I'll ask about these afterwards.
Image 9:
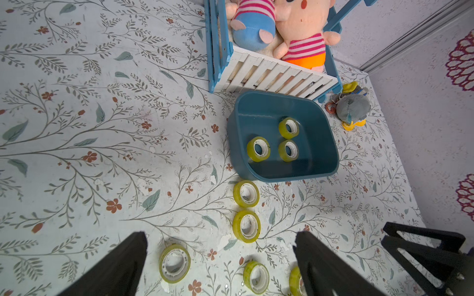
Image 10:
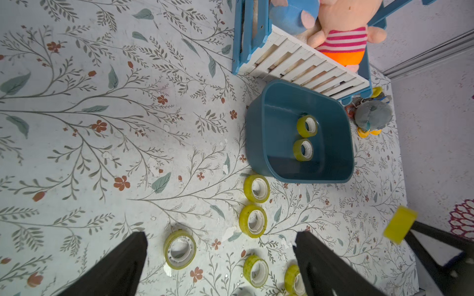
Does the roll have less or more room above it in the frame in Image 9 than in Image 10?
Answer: Less
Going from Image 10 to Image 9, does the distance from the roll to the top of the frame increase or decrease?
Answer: Decrease
